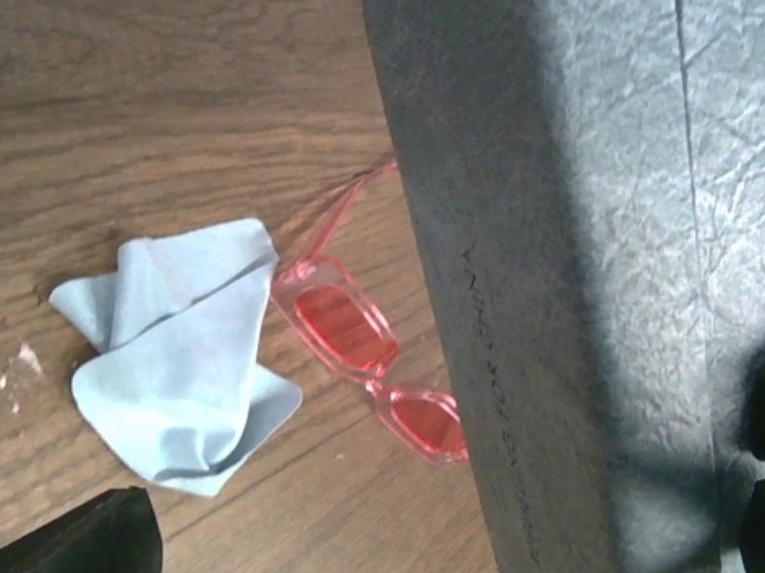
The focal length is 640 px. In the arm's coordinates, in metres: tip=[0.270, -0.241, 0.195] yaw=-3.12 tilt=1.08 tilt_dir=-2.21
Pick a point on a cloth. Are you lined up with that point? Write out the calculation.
Cloth: at (175, 392)
Going straight down, the gripper lands at: (34, 516)
Gap right in the picture ~ 0.037 m
Gap up in the picture ~ 0.045 m
Picture right, in the arm's axes = (cos(yaw), sin(yaw)) = (cos(-3.12), sin(-3.12)) = (-1.000, -0.022)
Picture up, in the arm's axes = (-sin(yaw), cos(yaw)) = (0.022, -1.000)
Move = gap right * picture right + gap up * picture up = 0.037 * (-1.000, -0.022) + 0.045 * (0.022, -1.000) = (-0.036, -0.046) m
Target = tip + move = (0.270, -0.241) + (-0.036, -0.046) = (0.234, -0.287) m
Distance to move = sqrt((-0.036)**2 + (-0.046)**2) = 0.058 m
Lined up (within 0.02 m)? 0.058 >= 0.02, so no
